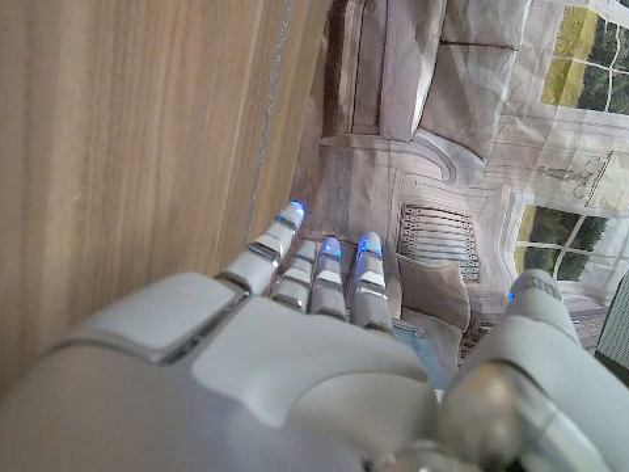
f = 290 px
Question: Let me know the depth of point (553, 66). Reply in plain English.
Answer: Roughly 49.1 centimeters.

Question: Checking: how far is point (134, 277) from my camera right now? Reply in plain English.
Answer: That's 20.1 centimeters.

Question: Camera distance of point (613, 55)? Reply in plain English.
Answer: 47.9 centimeters or so.

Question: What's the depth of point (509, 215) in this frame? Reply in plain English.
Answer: That's 59.5 centimeters.

